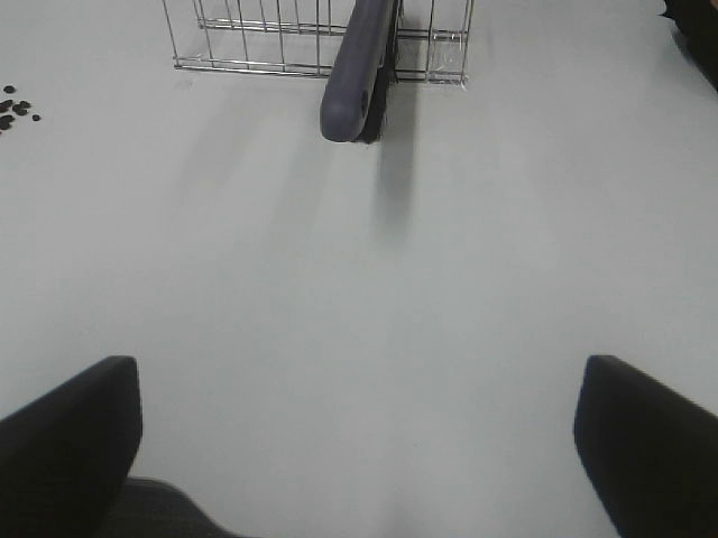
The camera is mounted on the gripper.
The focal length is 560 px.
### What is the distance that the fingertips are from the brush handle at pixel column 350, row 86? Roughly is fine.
0.26 meters

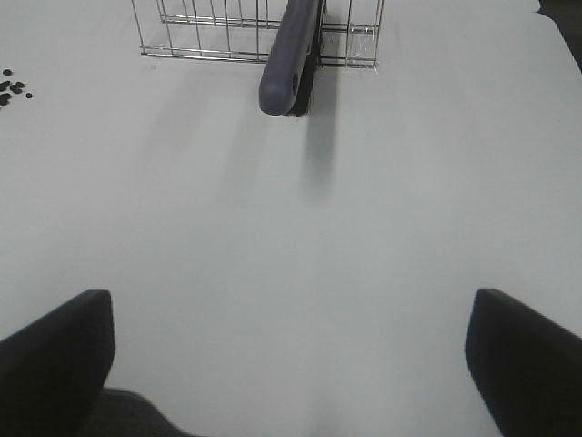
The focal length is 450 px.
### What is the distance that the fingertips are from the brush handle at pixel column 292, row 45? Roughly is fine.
0.29 meters

